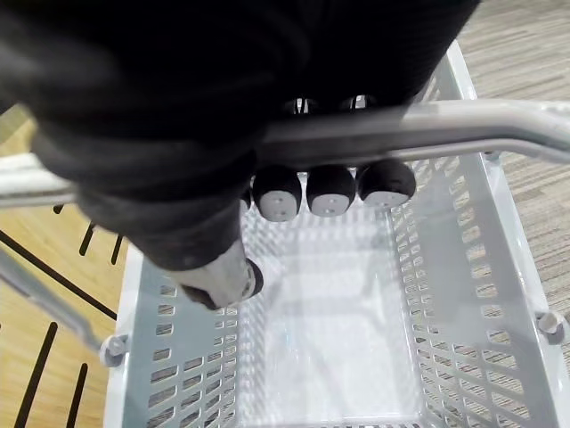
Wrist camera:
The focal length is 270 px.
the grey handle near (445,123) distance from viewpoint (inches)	2.7
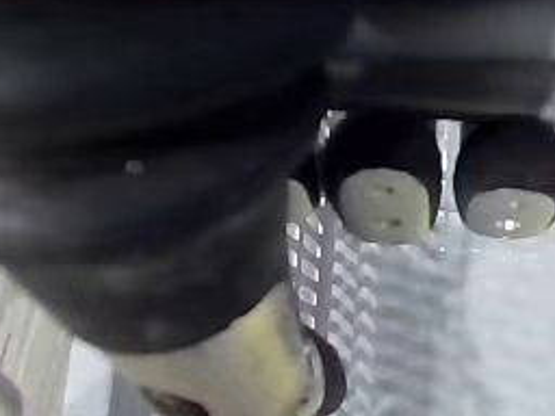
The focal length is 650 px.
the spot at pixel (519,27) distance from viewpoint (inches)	2.8
